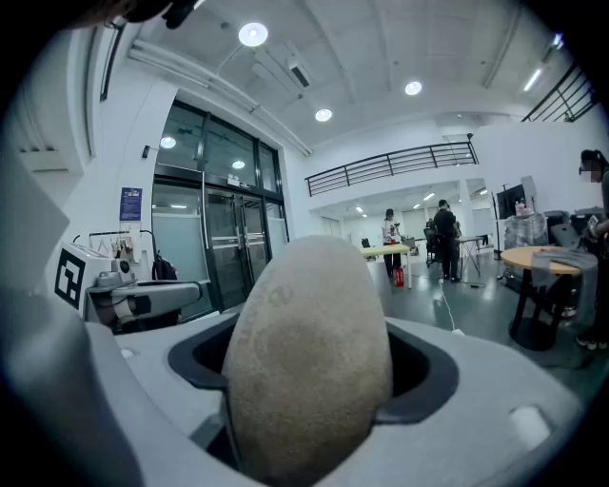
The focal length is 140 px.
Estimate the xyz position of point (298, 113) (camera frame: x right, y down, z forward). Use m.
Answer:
(-0.254, -4.022, 3.554)

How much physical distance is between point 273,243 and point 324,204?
2.342 metres

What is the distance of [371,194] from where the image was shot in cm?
428.0

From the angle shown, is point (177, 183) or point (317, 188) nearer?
point (177, 183)

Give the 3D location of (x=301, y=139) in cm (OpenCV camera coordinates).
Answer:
(-19.8, -385.5, 463.5)

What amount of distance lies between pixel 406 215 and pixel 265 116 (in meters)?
8.513

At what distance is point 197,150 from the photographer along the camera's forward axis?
2.252 meters

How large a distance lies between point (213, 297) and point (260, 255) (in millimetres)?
1468

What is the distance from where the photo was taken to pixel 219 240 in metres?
2.528

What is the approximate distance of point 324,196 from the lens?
498.8 cm

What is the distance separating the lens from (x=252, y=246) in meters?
3.257

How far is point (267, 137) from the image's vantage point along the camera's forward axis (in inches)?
142.14

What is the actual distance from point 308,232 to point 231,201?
2819 millimetres

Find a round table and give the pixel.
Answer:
(520, 257)

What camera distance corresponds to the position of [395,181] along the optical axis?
12.798 ft

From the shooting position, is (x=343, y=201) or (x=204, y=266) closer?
(x=204, y=266)

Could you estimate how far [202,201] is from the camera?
2236 mm
